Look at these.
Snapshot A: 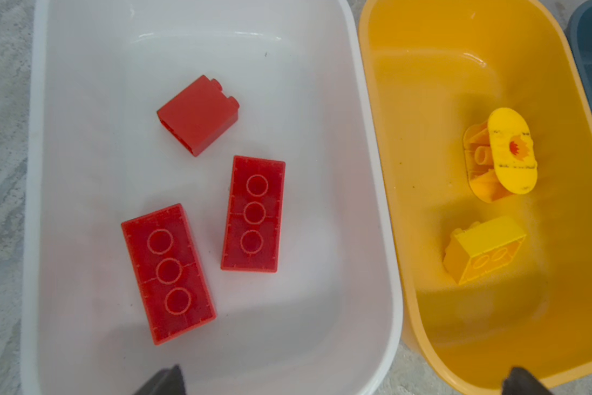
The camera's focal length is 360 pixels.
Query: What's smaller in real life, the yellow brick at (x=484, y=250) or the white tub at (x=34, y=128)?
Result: The yellow brick
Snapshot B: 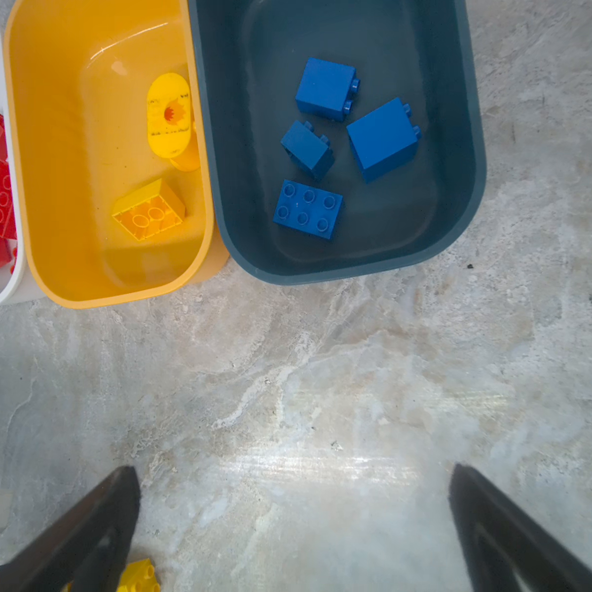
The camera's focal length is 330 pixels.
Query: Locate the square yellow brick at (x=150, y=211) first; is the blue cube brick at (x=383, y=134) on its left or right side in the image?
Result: Right
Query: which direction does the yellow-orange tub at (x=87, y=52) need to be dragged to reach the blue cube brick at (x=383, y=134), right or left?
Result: Right
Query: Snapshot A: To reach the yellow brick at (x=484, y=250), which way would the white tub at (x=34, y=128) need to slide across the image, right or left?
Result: Right
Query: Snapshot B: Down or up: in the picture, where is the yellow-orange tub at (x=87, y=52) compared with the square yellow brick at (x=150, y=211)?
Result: Up
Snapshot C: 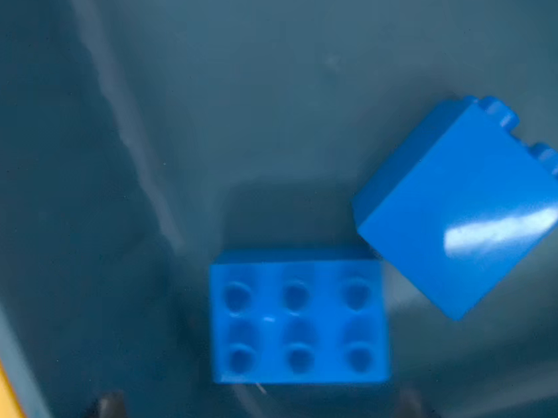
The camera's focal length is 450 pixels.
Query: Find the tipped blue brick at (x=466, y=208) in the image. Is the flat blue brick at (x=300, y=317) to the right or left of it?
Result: Left
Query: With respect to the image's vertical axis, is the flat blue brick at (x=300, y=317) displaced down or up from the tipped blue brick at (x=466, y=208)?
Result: Down
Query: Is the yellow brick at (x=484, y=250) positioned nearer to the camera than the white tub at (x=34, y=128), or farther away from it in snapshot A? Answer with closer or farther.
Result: Farther
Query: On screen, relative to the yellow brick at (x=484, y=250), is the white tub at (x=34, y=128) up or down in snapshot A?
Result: Up
